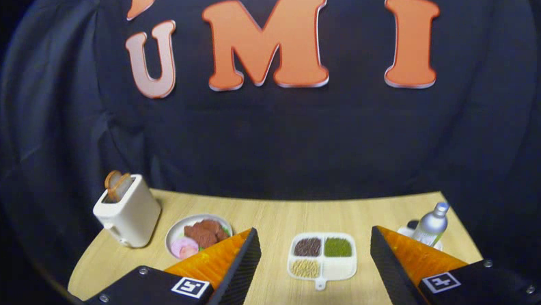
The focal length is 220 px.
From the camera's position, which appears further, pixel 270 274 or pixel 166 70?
pixel 166 70

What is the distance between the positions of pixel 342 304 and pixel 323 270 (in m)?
0.11

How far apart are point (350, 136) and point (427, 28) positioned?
420 millimetres

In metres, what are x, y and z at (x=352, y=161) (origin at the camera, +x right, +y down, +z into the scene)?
(0.251, 0.035, 0.656)

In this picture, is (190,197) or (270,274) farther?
(190,197)

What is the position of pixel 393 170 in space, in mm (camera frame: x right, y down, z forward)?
(383, 71, 630)

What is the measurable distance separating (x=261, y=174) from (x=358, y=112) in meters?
0.41

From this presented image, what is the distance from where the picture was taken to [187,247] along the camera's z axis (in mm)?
524

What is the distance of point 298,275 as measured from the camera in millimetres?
416

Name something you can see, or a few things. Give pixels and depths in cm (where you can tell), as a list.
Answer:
- white toaster [128, 217]
- silver bottle [432, 223]: 30.4 cm
- white divided dish [322, 257]: 45.3 cm
- round plate [190, 230]: 57.5 cm

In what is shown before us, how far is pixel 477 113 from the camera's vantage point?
44.3cm

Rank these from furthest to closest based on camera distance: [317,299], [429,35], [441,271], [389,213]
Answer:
[389,213], [429,35], [317,299], [441,271]

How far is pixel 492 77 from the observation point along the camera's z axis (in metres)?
0.37

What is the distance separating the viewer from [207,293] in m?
0.07

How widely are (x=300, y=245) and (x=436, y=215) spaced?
324mm

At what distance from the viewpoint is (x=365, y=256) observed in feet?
1.42

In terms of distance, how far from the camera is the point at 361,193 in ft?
2.34

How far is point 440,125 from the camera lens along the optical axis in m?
0.51
